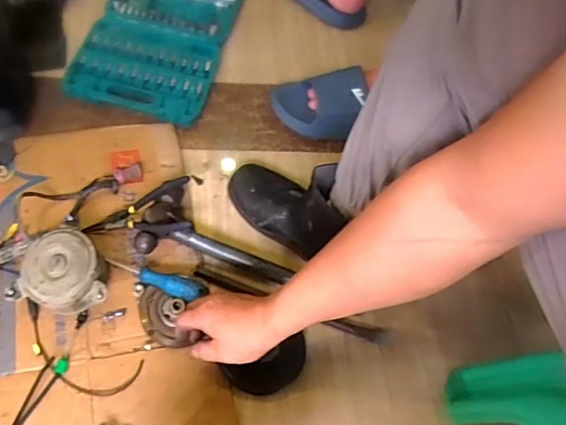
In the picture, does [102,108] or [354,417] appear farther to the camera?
[102,108]

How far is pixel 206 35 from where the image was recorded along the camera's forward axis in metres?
0.978

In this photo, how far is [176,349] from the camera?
0.656m

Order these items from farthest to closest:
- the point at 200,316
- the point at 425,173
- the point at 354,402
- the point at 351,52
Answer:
1. the point at 351,52
2. the point at 354,402
3. the point at 200,316
4. the point at 425,173

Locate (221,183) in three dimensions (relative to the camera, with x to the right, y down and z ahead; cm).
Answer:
(-10.5, -4.8, 81.5)

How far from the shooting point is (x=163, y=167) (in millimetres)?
786

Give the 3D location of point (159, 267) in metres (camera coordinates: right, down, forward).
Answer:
(-0.182, 0.080, 0.709)

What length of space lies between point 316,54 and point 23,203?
0.780 meters

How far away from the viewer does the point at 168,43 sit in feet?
3.050

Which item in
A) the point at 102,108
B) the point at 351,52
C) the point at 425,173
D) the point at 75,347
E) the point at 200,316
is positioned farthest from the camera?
the point at 351,52

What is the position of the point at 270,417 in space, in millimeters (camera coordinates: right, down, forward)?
(-23, 256, 658)

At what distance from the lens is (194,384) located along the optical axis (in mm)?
642

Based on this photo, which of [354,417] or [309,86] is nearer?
[354,417]

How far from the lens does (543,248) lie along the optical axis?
0.459 m

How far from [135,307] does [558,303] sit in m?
0.473

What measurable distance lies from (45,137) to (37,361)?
1.193 feet

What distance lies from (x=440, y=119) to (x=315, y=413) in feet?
1.312

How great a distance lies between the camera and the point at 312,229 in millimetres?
674

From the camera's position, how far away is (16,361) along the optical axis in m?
0.601

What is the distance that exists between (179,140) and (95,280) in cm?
31.3

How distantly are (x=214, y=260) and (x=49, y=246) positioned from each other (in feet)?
0.770

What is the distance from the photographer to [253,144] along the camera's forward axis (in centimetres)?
86.9

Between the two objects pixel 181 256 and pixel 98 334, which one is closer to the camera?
pixel 98 334
